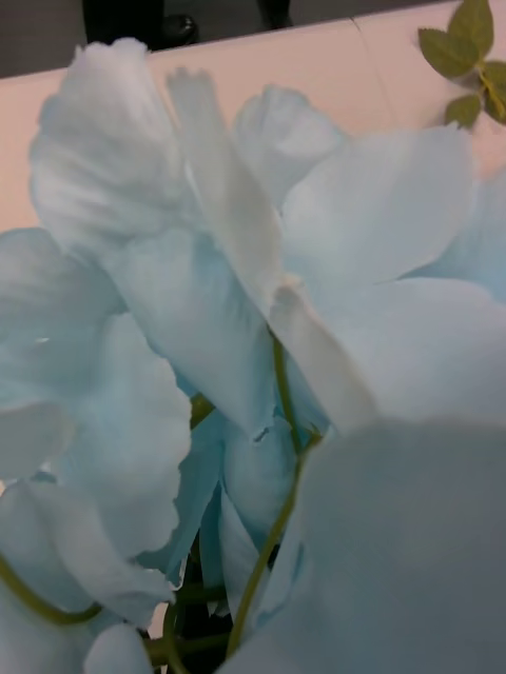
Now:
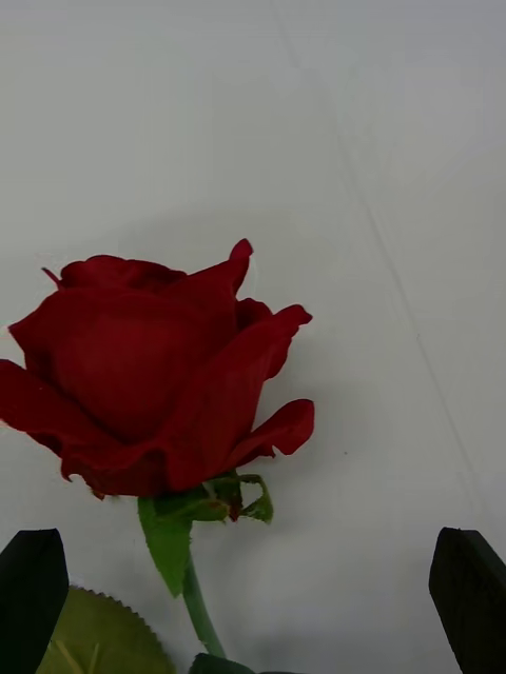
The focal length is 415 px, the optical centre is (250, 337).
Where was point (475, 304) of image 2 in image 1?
out of view
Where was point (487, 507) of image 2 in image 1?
out of view
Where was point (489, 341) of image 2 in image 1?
out of view
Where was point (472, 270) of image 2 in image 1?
out of view
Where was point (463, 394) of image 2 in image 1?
out of view
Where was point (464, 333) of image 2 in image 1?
out of view
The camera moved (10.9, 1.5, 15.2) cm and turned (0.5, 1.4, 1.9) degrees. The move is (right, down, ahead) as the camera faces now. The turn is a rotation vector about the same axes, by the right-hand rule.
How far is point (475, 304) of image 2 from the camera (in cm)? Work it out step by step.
In image 1: out of view, so can't triangulate
Estimated depth ≈ 17.4 cm
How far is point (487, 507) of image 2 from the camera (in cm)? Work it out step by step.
In image 1: out of view, so can't triangulate
Estimated depth ≈ 15.8 cm
